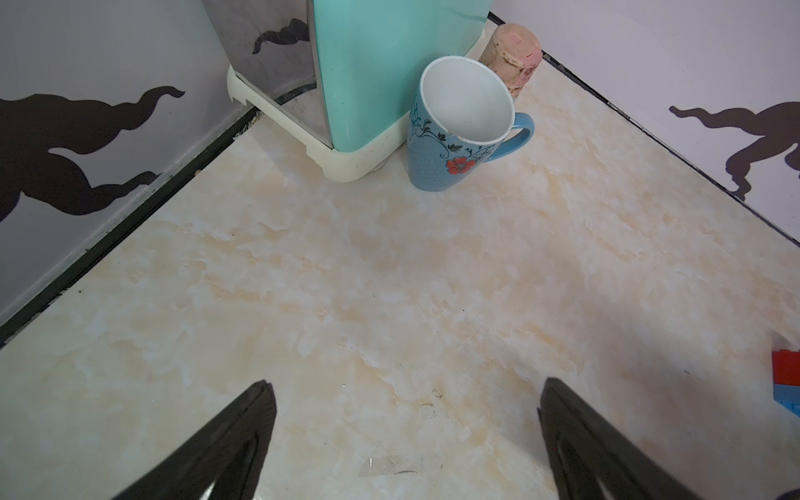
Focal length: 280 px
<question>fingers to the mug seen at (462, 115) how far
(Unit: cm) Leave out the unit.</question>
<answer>24.2</answer>
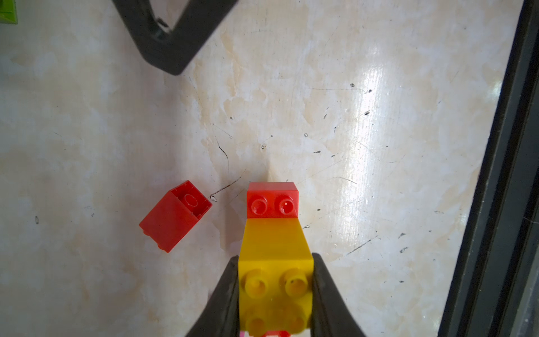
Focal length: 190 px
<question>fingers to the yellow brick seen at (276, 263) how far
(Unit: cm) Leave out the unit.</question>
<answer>2.3</answer>
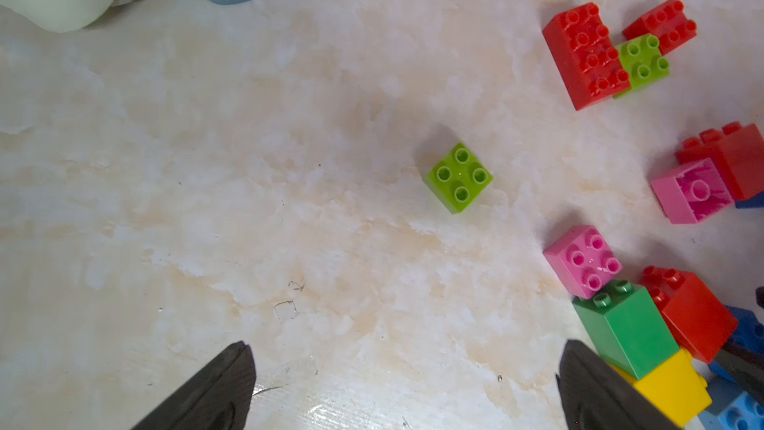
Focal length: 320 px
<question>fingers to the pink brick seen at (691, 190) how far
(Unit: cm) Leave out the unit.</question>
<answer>22.9</answer>
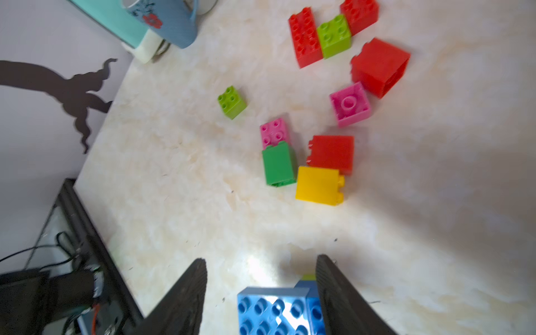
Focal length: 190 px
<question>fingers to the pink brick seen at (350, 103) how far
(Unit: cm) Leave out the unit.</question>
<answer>17.8</answer>
